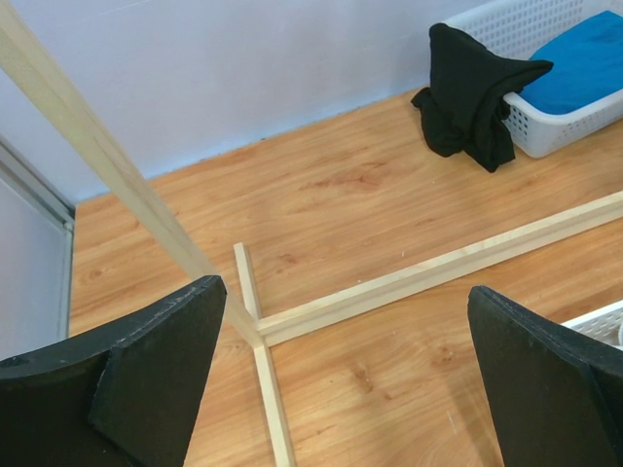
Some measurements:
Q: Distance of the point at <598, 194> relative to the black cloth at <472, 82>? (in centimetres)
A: Approx. 21.6 cm.
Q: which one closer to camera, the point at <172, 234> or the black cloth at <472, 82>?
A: The point at <172, 234>.
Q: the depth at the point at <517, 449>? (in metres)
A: Approx. 0.101 m.
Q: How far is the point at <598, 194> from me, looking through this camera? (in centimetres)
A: Approx. 50.6 cm.
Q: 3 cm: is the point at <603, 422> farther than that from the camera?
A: Yes.
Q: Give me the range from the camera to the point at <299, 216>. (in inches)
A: Approx. 22.9 in.
